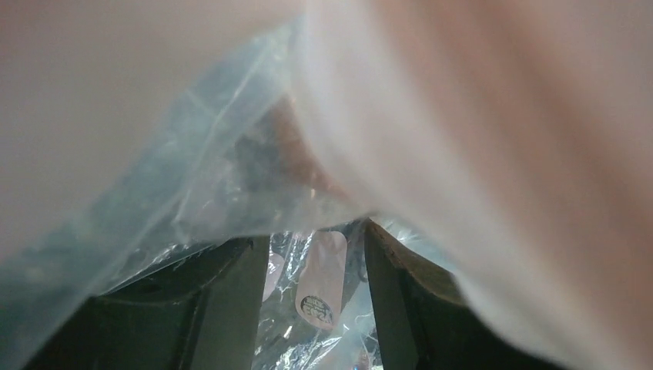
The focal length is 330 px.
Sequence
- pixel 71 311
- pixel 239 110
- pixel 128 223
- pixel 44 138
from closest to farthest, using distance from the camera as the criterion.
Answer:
pixel 71 311 → pixel 44 138 → pixel 128 223 → pixel 239 110

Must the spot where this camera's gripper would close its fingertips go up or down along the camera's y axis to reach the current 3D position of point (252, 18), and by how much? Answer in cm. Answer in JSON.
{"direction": "up", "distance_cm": 7.2}

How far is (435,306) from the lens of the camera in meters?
0.06

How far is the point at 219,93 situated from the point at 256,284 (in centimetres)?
6.8

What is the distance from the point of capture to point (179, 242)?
106mm

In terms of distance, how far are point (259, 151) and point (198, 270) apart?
51 millimetres

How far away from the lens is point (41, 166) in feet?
0.23

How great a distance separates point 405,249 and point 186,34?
89 millimetres

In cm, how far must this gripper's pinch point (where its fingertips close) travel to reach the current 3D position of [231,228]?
4.0

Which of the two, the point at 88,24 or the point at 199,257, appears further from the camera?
the point at 199,257

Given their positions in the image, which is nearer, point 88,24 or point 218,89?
point 88,24

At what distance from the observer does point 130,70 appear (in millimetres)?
79

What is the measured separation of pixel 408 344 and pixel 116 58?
0.310 ft

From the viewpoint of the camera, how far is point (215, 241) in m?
0.12

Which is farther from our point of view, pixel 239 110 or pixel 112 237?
pixel 239 110

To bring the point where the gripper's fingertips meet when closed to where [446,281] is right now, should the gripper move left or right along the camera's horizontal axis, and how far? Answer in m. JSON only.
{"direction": "right", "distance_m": 0.033}

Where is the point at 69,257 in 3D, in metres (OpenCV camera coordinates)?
(-0.061, 0.017, 0.080)

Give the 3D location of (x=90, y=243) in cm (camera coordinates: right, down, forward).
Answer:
(-5.8, 1.4, 8.3)

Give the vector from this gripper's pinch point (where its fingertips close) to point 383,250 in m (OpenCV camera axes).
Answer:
(0.022, 0.002, -0.042)

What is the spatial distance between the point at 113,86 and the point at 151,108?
11 millimetres

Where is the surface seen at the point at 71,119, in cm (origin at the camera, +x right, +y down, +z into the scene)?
(-5.4, -1.5, 7.2)

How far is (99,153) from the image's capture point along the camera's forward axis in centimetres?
7.9

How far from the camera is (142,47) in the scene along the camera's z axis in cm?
8.0

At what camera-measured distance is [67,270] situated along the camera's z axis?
0.265ft

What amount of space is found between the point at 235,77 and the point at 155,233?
0.05 metres

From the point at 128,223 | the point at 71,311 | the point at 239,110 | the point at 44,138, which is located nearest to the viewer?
the point at 71,311

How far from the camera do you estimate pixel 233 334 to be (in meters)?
0.09
